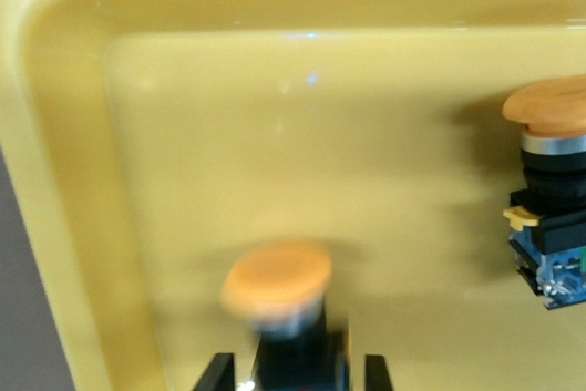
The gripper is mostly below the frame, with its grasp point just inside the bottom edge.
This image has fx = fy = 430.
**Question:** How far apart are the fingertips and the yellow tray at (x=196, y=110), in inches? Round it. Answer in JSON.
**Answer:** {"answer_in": 4}

